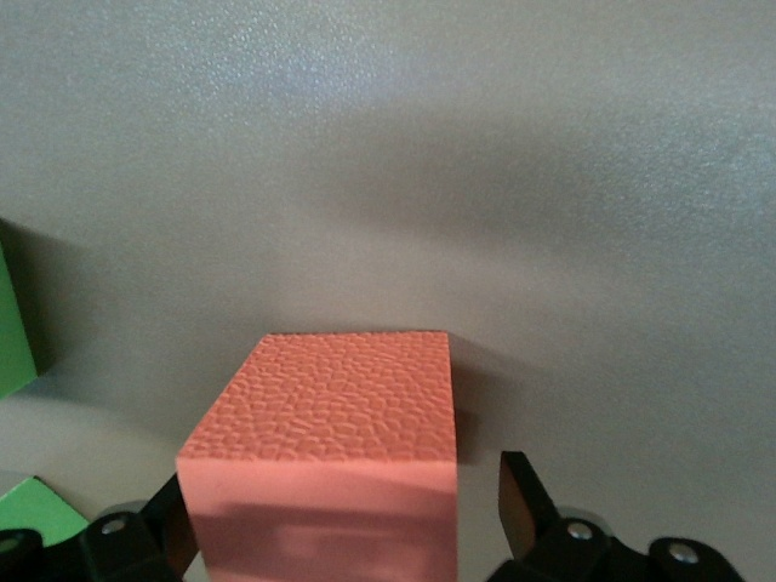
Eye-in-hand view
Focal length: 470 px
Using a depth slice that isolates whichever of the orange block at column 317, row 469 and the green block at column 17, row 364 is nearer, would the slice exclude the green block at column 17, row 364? Yes
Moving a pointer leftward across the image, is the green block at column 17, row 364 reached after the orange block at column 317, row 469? Yes
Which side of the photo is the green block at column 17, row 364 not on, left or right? Right
